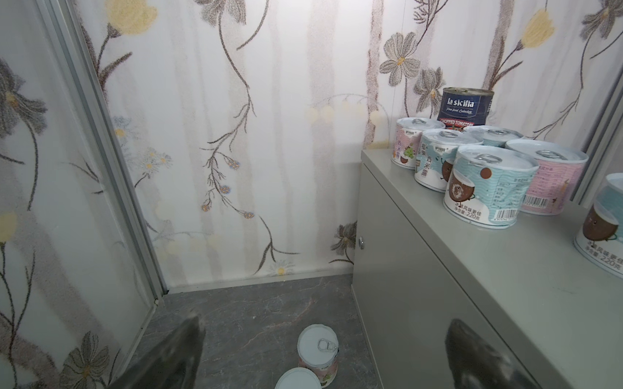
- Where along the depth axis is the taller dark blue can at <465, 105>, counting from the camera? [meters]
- 0.364 meters
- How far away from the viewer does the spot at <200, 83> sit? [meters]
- 0.489 meters
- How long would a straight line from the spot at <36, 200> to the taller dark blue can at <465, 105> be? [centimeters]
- 65.8 centimeters
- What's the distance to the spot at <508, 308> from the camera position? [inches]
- 6.4 inches
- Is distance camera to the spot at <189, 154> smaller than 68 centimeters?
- yes
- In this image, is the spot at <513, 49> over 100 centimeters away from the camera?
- no
